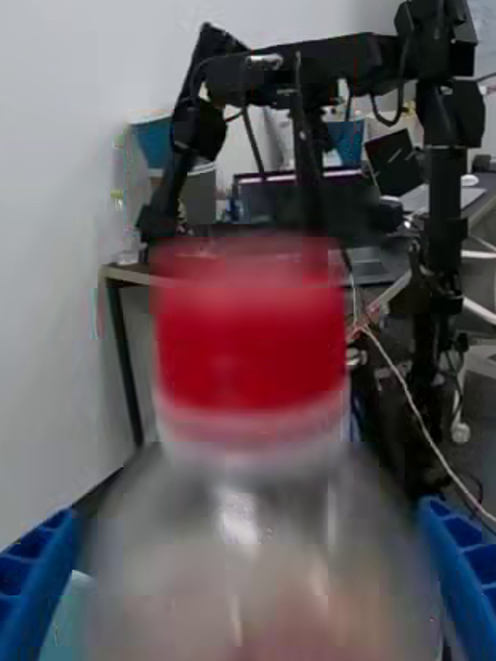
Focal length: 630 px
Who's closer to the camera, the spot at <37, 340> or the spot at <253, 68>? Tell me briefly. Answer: The spot at <253, 68>, it seems.
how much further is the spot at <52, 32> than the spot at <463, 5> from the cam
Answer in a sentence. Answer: The gap is 0.96 meters.
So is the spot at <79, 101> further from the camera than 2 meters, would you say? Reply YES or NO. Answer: NO.
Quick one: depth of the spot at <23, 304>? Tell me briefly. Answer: Depth: 1.57 meters.
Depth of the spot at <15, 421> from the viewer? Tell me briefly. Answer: 1.62 meters from the camera.
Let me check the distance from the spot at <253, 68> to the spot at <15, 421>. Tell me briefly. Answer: Just about 1.26 meters.
